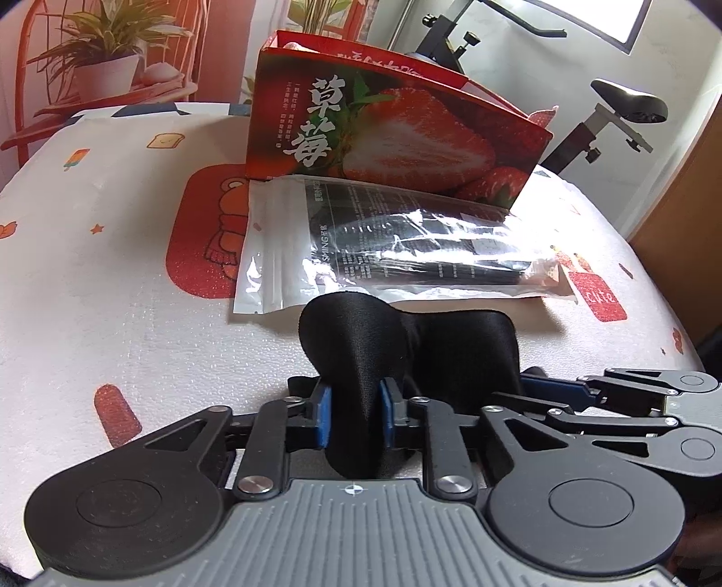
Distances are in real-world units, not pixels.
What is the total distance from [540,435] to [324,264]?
0.578 ft

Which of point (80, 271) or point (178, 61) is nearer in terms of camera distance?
point (80, 271)

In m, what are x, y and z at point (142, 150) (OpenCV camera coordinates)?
(-0.239, -0.174, 0.297)

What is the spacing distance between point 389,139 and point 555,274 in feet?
0.654

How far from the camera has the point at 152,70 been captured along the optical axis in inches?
18.92

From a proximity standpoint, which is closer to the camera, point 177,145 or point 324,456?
point 324,456

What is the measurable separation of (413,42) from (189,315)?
150.7cm

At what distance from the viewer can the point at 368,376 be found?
0.456 ft

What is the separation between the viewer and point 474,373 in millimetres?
179

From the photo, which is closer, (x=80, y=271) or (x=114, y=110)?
(x=80, y=271)

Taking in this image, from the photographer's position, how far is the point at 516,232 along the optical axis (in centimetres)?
30.7

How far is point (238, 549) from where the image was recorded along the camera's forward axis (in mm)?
41

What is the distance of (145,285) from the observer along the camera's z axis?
19.5 centimetres

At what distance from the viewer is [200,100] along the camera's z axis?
624 mm

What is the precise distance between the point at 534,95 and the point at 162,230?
4.260 ft

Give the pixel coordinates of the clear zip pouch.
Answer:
[384,244]

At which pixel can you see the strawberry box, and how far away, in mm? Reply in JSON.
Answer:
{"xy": [397, 131], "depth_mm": 278}

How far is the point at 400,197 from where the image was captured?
296mm

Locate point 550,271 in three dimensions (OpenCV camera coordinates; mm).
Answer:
(183, -32, 277)

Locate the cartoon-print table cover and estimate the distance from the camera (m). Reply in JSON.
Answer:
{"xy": [113, 271], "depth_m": 0.193}
